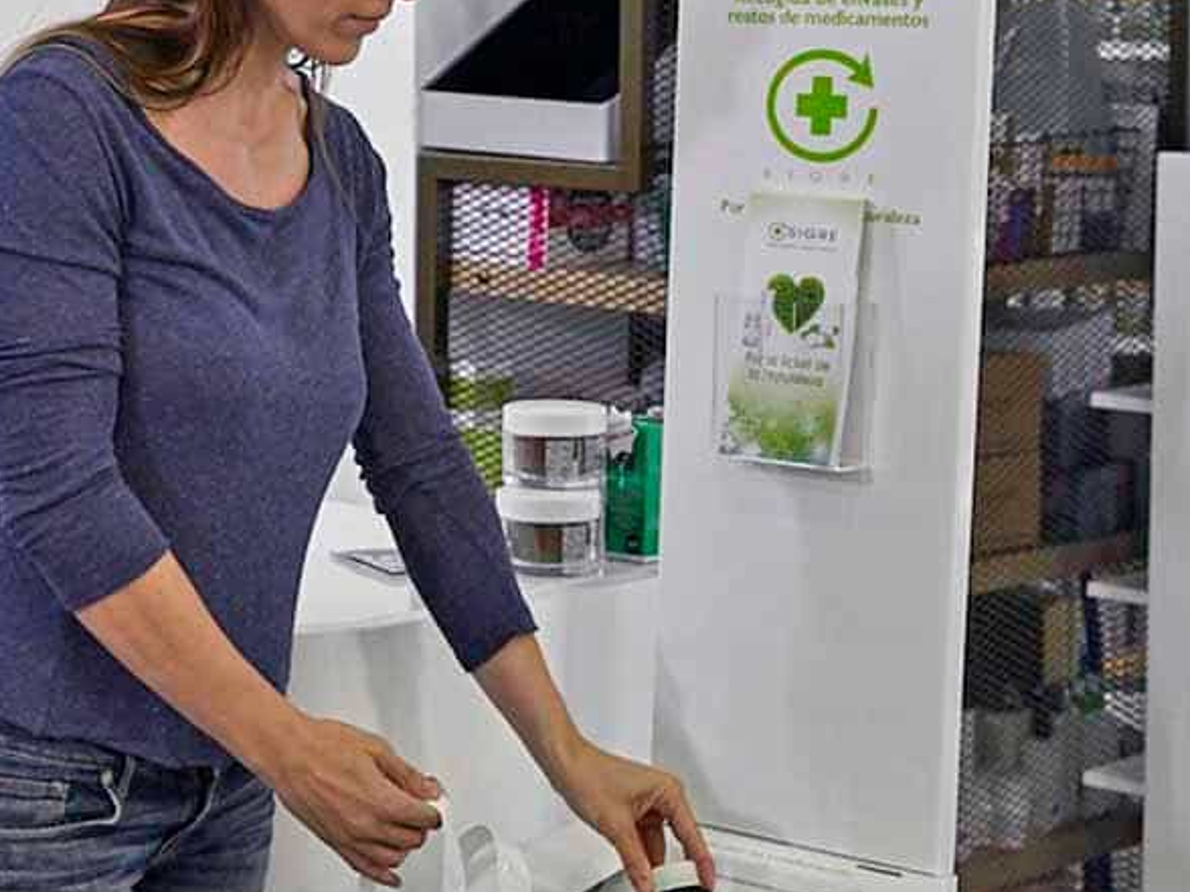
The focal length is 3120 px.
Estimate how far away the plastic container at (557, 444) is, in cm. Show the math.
Endpoints: (500, 441), (612, 441)
True size ≈ 10.9 cm
Size in the image = 612 − 500 = 112 px
Distance = focal length × true size / size in the image = 3120 × 10.9 / 112 = 303.6 cm
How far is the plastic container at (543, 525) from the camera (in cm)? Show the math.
Endpoints: (500, 524), (603, 524)
True size ≈ 10.1 cm
Size in the image = 603 − 500 = 103 px
Distance = focal length × true size / size in the image = 3120 × 10.1 / 103 = 305.9 cm
